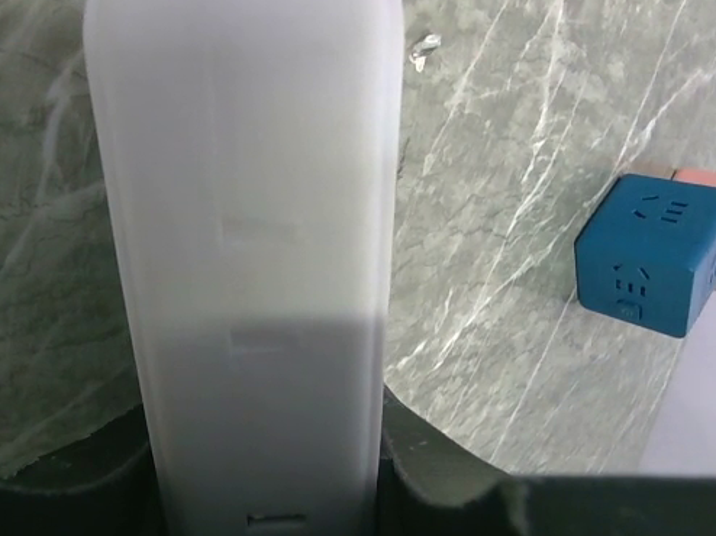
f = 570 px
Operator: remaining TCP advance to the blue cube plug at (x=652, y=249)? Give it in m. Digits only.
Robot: 0.120
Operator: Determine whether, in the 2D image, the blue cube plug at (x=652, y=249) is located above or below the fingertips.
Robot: above
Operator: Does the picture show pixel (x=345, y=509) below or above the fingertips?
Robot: below
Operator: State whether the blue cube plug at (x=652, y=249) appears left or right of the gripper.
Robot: right
